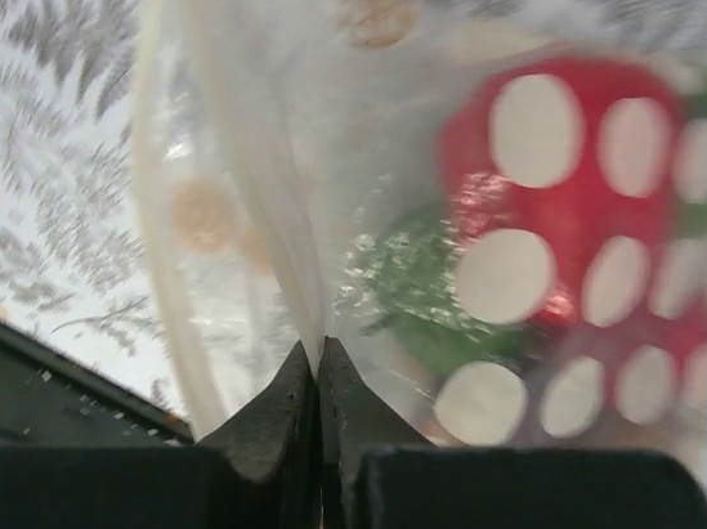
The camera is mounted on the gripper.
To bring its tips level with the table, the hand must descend 6 inches.
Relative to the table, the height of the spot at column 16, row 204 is 0 inches.
